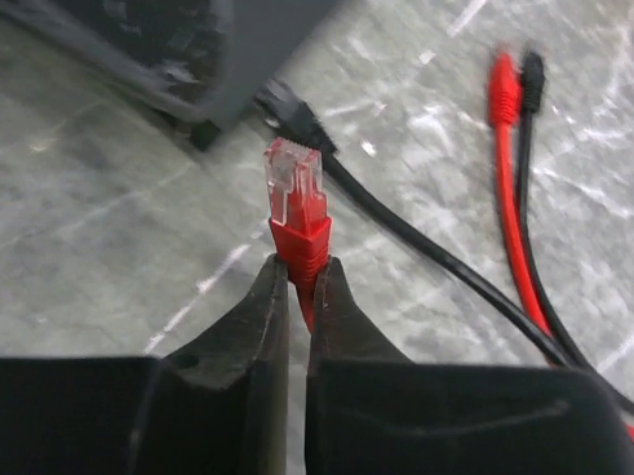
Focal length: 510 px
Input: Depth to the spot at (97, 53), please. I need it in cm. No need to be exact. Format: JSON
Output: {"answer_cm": 6}
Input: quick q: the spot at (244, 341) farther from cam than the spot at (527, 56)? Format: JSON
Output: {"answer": false}
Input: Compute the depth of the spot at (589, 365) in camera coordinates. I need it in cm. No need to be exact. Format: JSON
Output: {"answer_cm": 24}
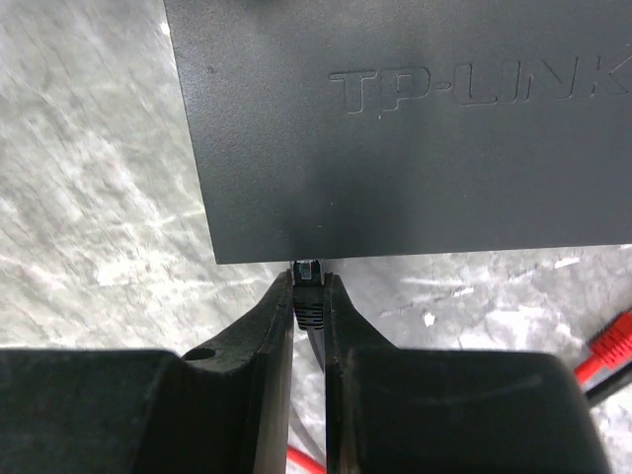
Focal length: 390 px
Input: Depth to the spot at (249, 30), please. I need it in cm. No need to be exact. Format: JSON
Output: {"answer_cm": 9}
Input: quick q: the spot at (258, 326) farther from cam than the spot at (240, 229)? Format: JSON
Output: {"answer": false}
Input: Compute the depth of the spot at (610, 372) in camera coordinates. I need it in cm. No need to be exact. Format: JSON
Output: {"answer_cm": 16}
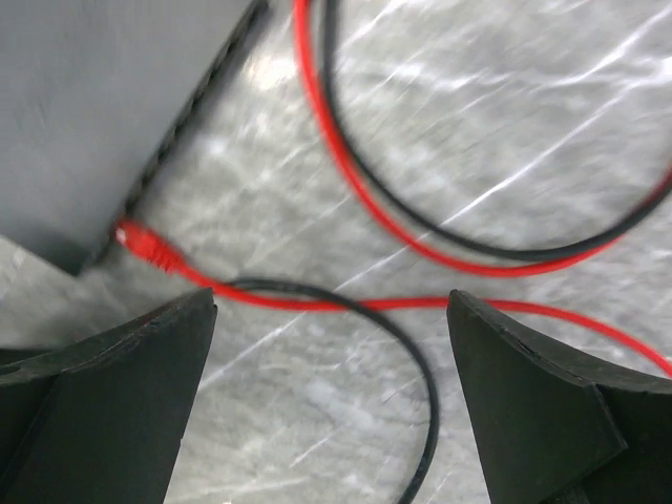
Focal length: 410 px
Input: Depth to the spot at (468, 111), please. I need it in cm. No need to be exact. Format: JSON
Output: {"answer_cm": 21}
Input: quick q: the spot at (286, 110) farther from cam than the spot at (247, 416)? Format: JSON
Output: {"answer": false}
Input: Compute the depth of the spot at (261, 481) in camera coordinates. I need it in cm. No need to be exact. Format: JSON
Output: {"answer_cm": 26}
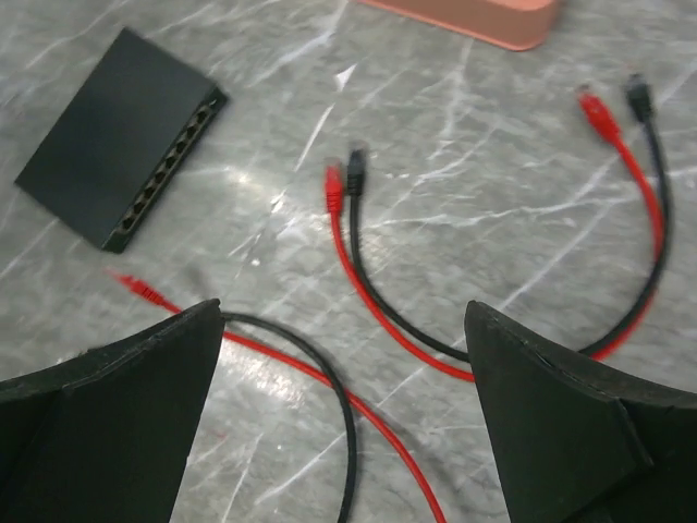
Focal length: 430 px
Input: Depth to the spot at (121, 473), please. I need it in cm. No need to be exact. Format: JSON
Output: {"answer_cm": 9}
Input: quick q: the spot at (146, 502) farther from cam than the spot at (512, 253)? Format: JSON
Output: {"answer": false}
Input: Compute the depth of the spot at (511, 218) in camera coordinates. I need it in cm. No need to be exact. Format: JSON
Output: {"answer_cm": 31}
